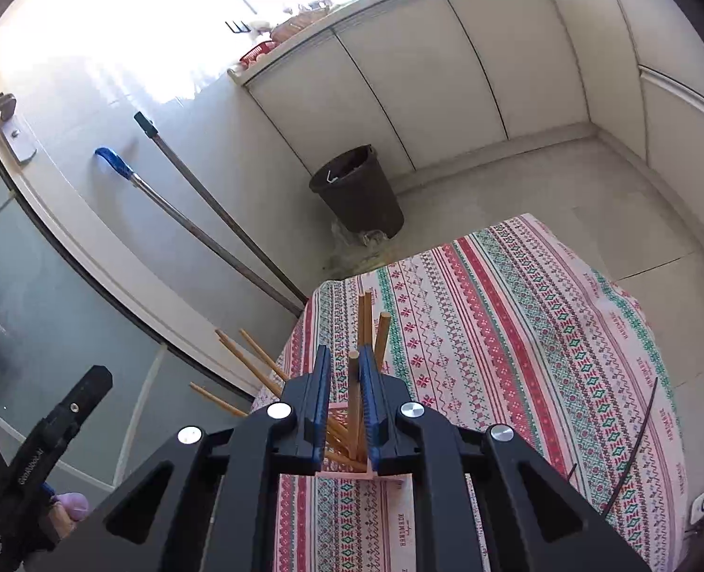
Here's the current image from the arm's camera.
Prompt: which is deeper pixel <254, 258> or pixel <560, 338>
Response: pixel <254, 258>

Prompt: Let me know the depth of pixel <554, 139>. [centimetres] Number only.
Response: 83.9

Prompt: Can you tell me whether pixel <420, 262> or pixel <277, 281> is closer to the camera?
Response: pixel <420, 262>

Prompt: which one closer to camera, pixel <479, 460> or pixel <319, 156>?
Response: pixel <479, 460>

